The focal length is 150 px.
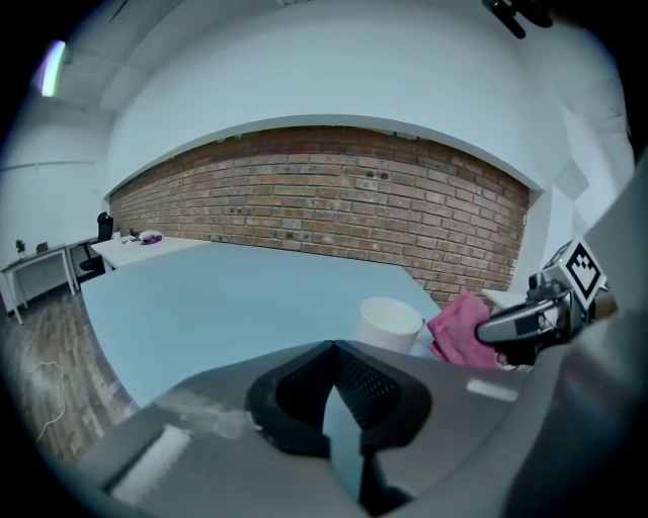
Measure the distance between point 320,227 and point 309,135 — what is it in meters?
0.50

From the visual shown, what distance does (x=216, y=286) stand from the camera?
376 millimetres

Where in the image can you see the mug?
[387,325]

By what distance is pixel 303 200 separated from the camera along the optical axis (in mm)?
751

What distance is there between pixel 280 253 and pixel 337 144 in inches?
24.78

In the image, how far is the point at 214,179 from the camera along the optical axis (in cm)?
79.7

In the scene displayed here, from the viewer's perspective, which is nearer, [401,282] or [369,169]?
[401,282]

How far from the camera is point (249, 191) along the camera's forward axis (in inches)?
30.79

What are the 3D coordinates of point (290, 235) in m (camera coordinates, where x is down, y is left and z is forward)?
(-0.152, 0.205, 0.809)

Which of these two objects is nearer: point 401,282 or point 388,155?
point 401,282

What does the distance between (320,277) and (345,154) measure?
0.61m

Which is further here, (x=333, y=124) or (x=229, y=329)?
(x=333, y=124)

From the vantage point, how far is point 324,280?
50.5 cm

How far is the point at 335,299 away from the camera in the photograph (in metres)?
0.40

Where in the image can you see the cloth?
(461, 329)

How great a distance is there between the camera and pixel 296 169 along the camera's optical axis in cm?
71.4

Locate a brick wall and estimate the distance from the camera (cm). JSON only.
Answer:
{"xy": [334, 203], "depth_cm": 73.3}

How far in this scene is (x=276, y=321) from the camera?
11.26 inches

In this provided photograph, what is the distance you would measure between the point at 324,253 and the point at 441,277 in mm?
675

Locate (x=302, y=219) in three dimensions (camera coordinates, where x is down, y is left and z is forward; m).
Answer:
(-0.232, 0.134, 0.777)
